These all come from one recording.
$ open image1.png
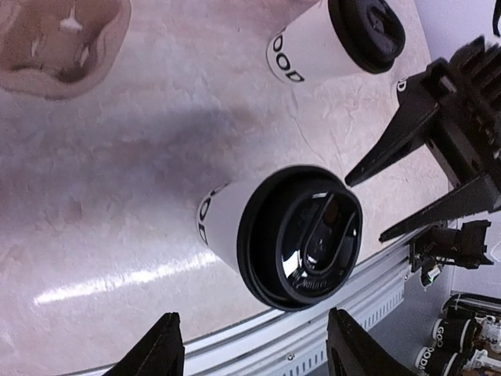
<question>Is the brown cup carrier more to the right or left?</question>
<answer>left</answer>
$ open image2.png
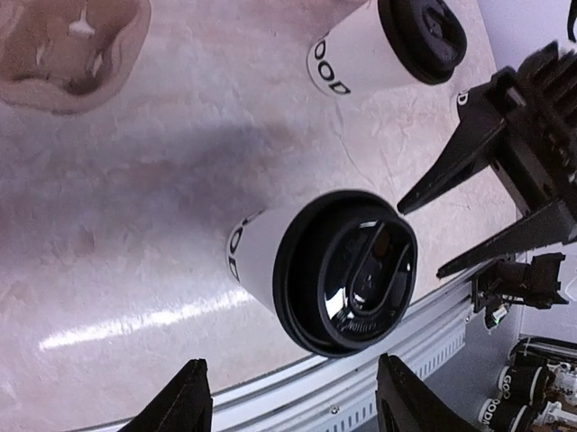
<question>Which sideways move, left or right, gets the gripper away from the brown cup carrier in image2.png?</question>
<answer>right</answer>
